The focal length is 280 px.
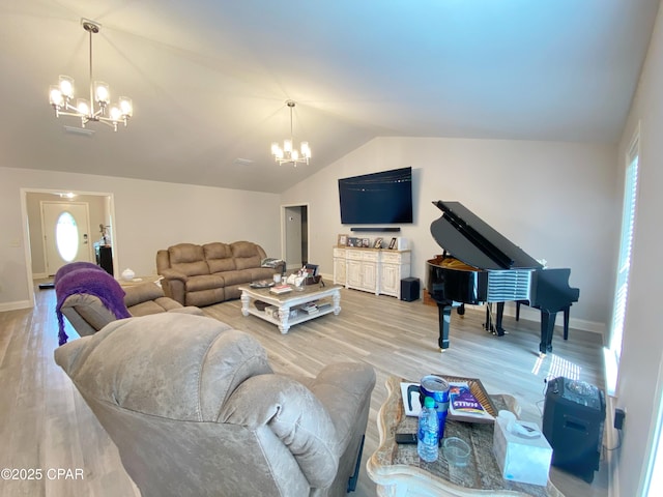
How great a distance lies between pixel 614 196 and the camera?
3393 mm

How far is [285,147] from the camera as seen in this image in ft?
13.9

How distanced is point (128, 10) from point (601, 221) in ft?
18.0

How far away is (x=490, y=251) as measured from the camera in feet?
9.51

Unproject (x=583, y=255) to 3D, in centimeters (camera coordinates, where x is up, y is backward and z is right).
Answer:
(-9, -367, 332)

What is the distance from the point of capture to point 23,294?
15.5ft

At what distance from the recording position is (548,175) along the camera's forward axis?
3834 millimetres

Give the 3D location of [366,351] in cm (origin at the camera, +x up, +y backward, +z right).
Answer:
(-114, -309, 39)

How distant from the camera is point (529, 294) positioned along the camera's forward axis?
2.80 m

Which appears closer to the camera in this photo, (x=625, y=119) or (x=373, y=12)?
(x=373, y=12)

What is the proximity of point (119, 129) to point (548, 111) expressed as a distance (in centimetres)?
544

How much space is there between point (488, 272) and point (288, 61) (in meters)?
2.86

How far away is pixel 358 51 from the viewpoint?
2.32 metres

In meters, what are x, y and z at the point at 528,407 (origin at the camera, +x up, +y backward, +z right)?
(-1.22, -2.14, 1.52)

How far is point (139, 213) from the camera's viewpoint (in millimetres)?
5695

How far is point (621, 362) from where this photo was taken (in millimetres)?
1966

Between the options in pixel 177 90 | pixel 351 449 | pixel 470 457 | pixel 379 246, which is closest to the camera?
pixel 470 457

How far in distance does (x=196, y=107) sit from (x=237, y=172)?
91.7 inches

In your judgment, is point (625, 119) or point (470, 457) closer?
point (470, 457)

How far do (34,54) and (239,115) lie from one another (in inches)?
84.7

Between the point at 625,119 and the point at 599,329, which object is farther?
the point at 599,329

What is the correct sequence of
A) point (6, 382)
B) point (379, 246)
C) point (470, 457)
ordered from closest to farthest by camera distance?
point (470, 457) < point (6, 382) < point (379, 246)

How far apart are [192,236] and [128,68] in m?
3.91
